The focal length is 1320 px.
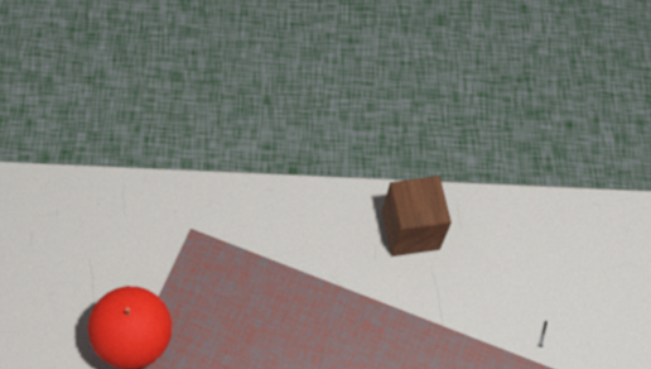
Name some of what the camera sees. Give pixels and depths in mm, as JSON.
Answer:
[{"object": "block", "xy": [415, 215], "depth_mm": 1076}]

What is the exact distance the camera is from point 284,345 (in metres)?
1.075

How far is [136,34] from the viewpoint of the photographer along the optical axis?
2.146 metres

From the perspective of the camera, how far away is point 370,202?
1.142 meters

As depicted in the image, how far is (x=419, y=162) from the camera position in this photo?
2.089 metres

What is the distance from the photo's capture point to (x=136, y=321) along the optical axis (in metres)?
1.010

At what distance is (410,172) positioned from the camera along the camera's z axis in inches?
81.86

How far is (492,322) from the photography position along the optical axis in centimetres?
110.2

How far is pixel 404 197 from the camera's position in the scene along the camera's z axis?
1083mm
